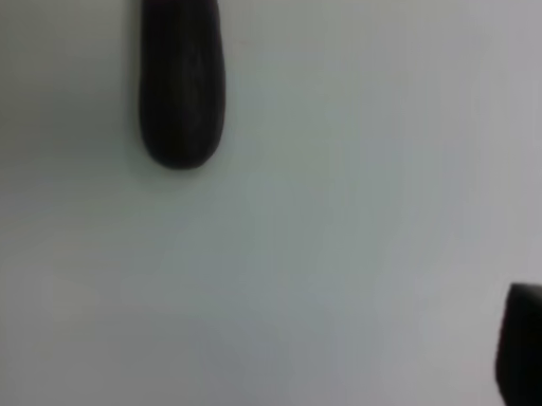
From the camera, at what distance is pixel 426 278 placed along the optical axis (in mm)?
360

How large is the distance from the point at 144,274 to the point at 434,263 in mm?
159

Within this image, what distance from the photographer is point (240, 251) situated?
35.6 centimetres

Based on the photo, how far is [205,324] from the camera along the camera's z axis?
1.163 ft

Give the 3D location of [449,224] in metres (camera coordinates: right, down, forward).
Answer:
(0.098, 0.012, 0.361)

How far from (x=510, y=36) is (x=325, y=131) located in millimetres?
116

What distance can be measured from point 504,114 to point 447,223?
0.068m

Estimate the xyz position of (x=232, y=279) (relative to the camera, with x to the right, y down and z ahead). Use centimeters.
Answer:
(-2.1, 4.2, 35.5)

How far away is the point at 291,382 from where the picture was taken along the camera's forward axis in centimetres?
35.6

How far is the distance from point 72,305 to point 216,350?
0.082 metres

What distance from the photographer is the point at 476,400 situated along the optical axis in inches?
14.17

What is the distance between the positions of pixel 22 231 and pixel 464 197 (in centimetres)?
24.2

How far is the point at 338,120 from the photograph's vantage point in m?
0.360

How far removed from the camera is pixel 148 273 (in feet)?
1.160

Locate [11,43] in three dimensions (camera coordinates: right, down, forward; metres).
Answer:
(-0.141, -0.087, 0.355)

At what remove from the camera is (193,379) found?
1.161 ft

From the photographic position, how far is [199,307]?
0.354 meters

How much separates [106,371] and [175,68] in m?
0.166
